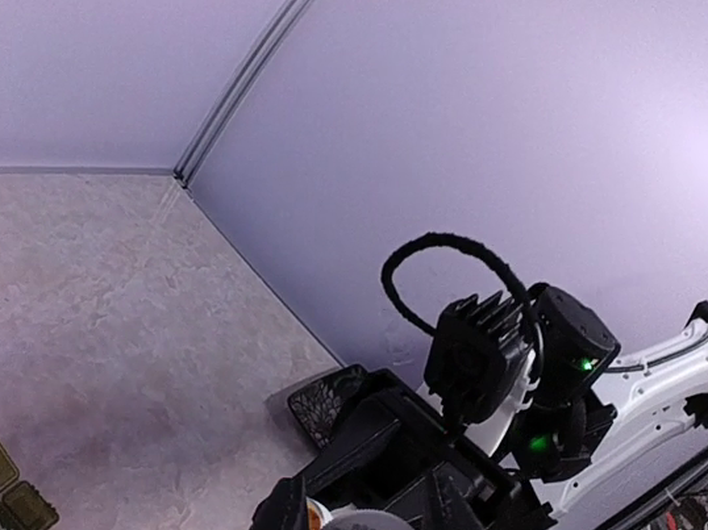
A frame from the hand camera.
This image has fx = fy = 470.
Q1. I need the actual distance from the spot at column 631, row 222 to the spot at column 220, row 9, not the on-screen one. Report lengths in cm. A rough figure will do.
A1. Estimated: 69 centimeters.

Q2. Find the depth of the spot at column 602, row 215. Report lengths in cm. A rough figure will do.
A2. About 59 centimeters.

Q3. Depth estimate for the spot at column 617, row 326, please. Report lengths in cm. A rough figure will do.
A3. Maybe 60 centimeters.

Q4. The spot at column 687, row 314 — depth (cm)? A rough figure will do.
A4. Close to 55 centimeters.

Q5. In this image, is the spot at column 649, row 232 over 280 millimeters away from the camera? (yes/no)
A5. yes

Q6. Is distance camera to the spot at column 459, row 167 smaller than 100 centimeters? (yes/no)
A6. yes

